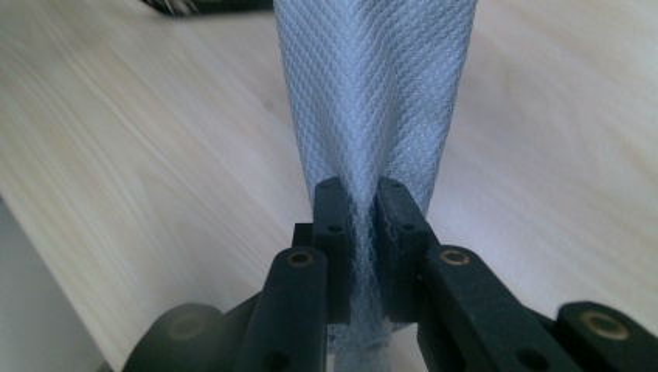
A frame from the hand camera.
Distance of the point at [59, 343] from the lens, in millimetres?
I'd say 174 mm.
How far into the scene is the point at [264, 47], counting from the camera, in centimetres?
Estimated at 20.7 cm.
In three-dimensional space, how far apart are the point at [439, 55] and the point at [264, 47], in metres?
0.137 m
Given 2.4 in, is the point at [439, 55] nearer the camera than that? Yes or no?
No.
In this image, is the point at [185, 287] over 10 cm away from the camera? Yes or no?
Yes.
